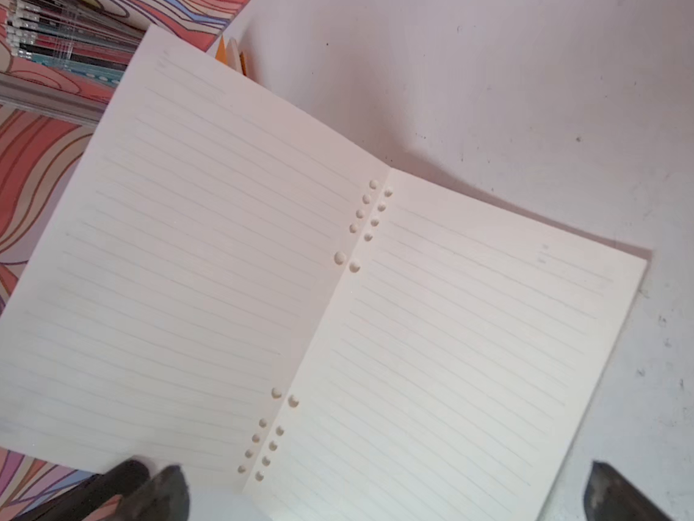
> Give me the depth of the surface at [67, 361]. Answer in cm.
23.4 cm
> Compute the depth of the surface at [384, 58] in camera coordinates. Answer in cm.
30.1 cm
> what is distance of the surface at [142, 405] to the camera
Answer in cm.
25.0 cm
> which is deeper the surface at [510, 61] or the surface at [334, 488]
the surface at [334, 488]
> From the viewpoint of this shot, is the surface at [661, 262] under 8 cm away? Answer yes or no.
no
> Along the viewing direction, how far away is the surface at [636, 18], in cm?
17.1 cm
